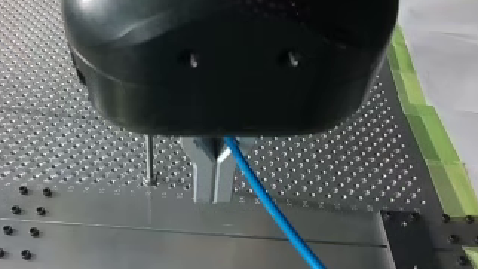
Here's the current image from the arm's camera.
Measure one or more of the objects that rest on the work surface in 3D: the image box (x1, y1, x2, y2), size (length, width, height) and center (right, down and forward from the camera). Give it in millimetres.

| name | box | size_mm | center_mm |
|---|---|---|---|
| metal post | [145, 135, 156, 186] | [15, 10, 70] | [-109, 35, 554] |

